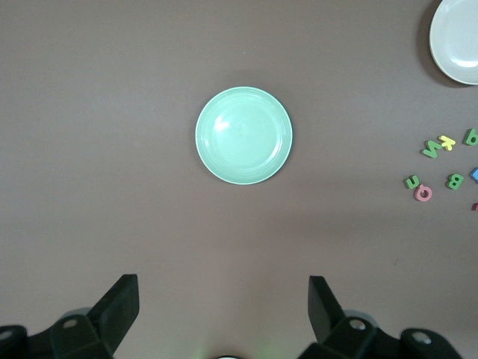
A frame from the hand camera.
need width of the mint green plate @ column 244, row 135 200 mm
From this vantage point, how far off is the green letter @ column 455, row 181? 620 mm
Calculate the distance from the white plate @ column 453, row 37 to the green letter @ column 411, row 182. 300 mm
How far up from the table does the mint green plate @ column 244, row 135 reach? 19 mm
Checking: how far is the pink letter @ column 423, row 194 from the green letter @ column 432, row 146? 103 mm
